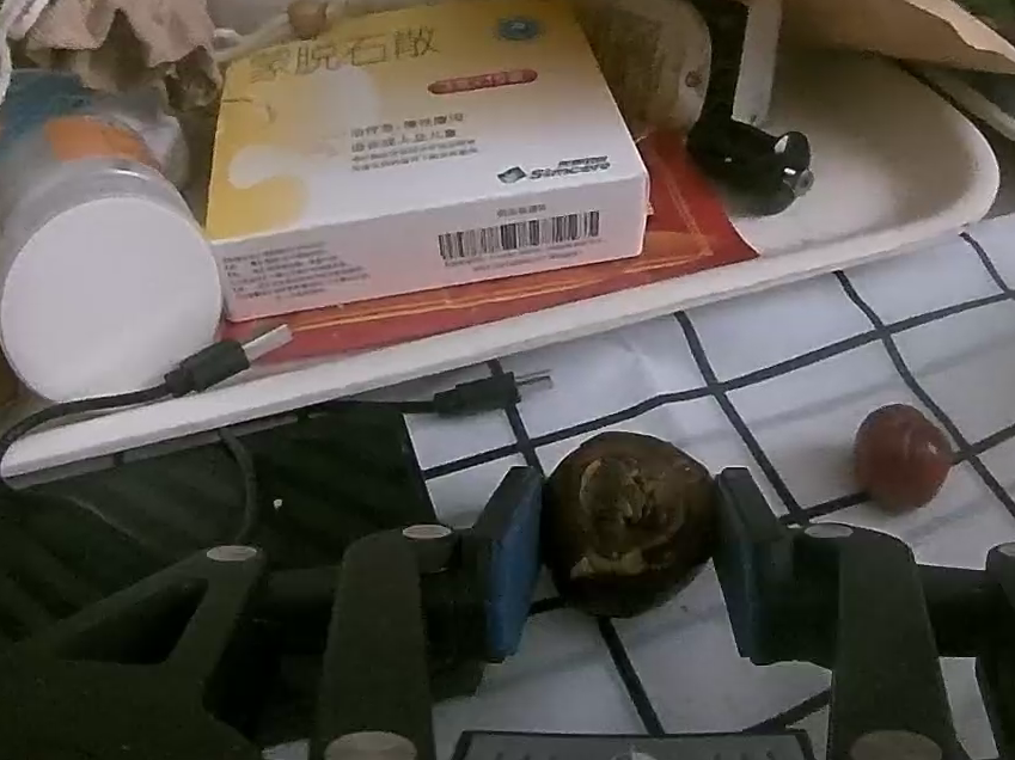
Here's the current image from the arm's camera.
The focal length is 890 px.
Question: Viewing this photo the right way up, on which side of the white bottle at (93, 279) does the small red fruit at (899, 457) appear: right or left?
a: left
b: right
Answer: b

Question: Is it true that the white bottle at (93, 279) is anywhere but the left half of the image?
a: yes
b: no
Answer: b

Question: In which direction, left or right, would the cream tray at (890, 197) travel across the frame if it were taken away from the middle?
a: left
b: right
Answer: b

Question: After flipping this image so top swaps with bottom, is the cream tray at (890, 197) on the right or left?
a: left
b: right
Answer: b

